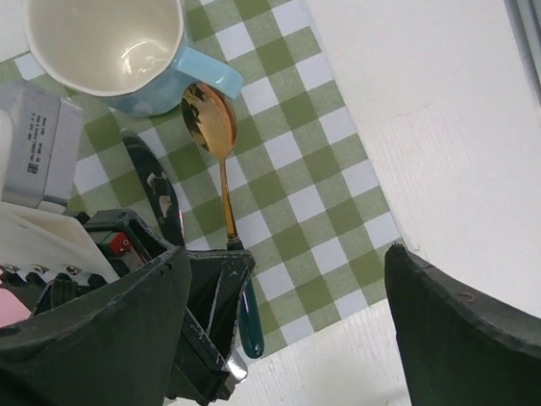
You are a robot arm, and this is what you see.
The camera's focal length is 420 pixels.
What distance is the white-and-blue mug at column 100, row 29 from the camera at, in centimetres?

About 29.3 cm

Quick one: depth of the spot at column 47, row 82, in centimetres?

About 33.2 cm

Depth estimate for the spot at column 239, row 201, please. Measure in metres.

About 0.339 m

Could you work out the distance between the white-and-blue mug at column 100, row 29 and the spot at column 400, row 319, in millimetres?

About 277 mm

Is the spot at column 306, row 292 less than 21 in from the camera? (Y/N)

Y

